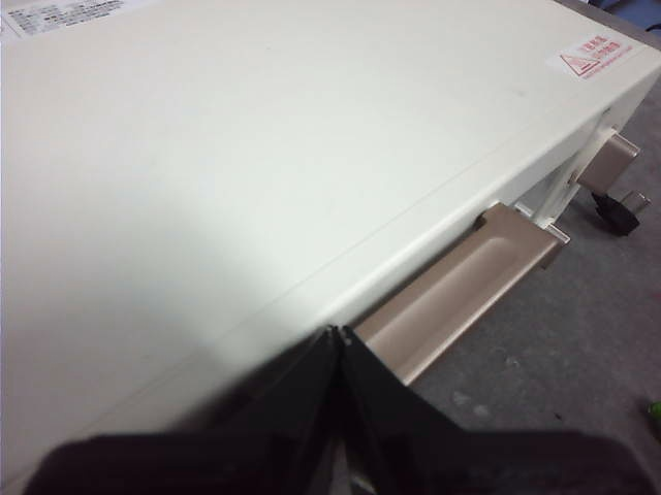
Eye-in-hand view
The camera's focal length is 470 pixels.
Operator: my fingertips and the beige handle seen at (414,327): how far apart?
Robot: 3.2 cm
